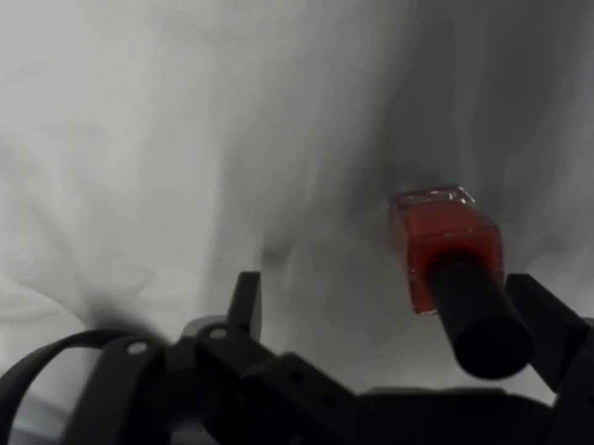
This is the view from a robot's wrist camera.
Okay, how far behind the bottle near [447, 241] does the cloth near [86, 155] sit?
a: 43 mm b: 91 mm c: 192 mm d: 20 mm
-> a
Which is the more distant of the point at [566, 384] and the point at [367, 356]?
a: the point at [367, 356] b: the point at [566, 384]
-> a
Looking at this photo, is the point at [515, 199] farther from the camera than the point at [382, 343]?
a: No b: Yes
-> a
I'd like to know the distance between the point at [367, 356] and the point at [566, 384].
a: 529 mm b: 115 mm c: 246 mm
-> b
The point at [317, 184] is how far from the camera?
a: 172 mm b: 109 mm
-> a
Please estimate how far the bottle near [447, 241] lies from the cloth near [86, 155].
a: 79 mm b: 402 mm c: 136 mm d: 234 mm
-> c
